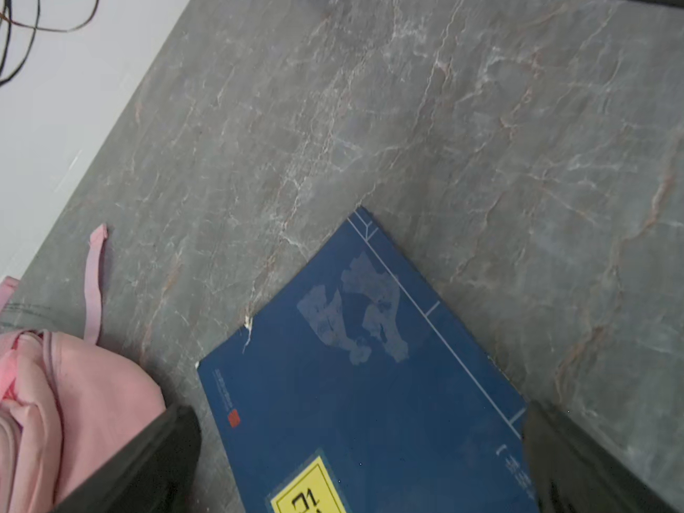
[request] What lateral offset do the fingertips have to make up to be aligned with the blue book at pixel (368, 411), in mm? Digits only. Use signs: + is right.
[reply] 6
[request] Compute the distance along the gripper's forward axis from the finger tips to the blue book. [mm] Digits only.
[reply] 44
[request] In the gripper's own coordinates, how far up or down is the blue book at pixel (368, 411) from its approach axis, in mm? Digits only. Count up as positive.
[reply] -57
